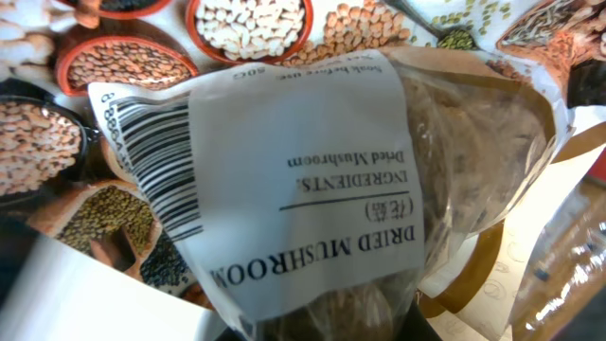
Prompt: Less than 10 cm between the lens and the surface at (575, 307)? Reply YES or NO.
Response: NO

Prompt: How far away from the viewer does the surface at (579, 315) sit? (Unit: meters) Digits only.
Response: 0.284

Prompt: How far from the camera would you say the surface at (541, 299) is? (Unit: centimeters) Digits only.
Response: 29.4

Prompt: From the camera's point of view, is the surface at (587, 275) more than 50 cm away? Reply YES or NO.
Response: NO

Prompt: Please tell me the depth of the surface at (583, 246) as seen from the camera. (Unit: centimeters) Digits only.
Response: 28.8

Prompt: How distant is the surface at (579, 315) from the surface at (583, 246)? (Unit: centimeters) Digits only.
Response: 6.4

